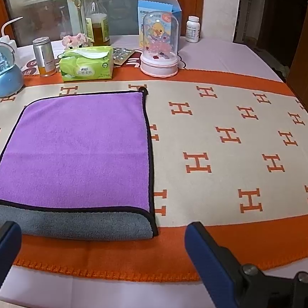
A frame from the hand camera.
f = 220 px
**How far apart are the orange-and-cream cloth seen at 245,145 and pixel 176,277 in real space, point to point? (in cm) Use a full sentence.**
The actual distance between the orange-and-cream cloth seen at 245,145 and pixel 176,277 is close to 29.5 cm.

**Determine the distance from pixel 216,271 to pixel 108,86. (in cm) Use a full sentence.**
Pixel 108,86 lies at a distance from pixel 216,271 of about 51.1 cm.

**Which sits in front relative to the camera, pixel 176,277 or the orange-and-cream cloth seen at 245,145? Use a full sentence.**
Between pixel 176,277 and the orange-and-cream cloth seen at 245,145, the one that comes first in depth is pixel 176,277.

**Compute the depth of pixel 100,107 in camera coordinates. (in cm) Use a full sentence.**
The camera sees pixel 100,107 at a depth of 45.7 cm.

**distance from camera to pixel 216,271? (in cm) Use a full sentence.**
The distance from the camera to pixel 216,271 is 8.5 cm.

**what is distance of pixel 152,263 to the camera
(in cm) Use a full sentence.**
The distance from the camera to pixel 152,263 is 27.2 cm.

**Please identify which of pixel 108,86 and pixel 248,222 is nearest the camera. Use a full sentence.**
Of pixel 108,86 and pixel 248,222, the one in front from the camera's view is pixel 248,222.

